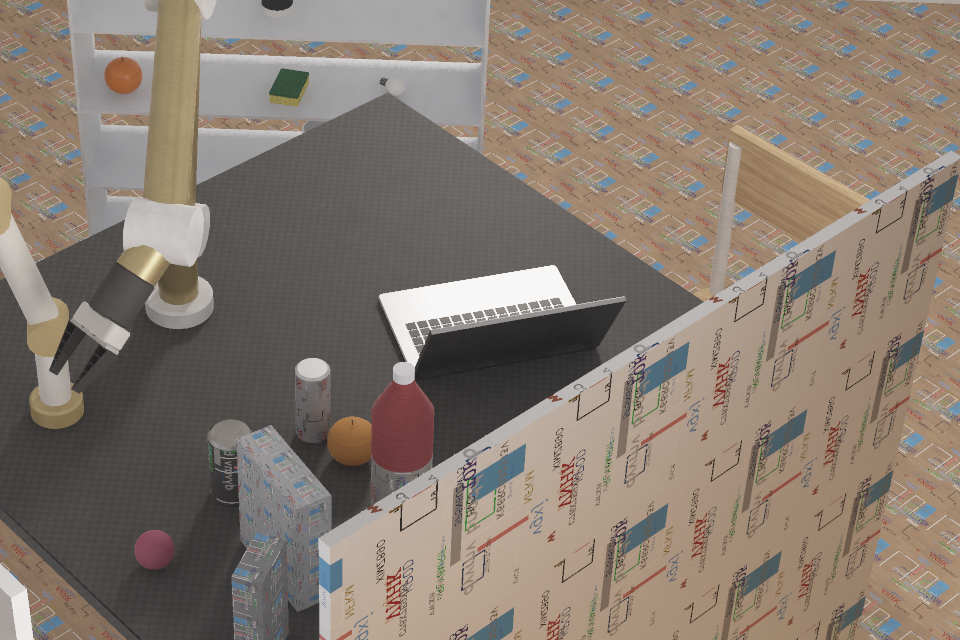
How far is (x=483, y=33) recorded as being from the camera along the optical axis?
4559 millimetres

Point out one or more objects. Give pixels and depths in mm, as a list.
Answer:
- box (261,591): 2959 mm

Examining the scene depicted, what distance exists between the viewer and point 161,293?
3612 mm

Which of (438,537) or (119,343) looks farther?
(119,343)

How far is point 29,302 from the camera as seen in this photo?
3.281 meters

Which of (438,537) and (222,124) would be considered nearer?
(438,537)

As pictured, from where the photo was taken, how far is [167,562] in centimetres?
319.5

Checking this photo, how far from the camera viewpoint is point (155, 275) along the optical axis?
10.223 ft

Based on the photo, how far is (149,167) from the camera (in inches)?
124.72

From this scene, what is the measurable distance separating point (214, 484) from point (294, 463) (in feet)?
0.790

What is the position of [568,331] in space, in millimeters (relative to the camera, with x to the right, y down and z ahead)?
(138, 18, 3509)

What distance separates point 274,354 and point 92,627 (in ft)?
3.371

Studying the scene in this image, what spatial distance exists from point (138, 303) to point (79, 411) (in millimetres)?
384

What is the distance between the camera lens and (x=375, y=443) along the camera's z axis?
3157mm

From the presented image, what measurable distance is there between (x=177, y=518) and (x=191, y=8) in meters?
0.750

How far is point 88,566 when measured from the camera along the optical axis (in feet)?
10.549

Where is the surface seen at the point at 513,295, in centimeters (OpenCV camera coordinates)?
(5.5, -4.0, 369.9)

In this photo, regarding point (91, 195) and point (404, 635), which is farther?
point (91, 195)
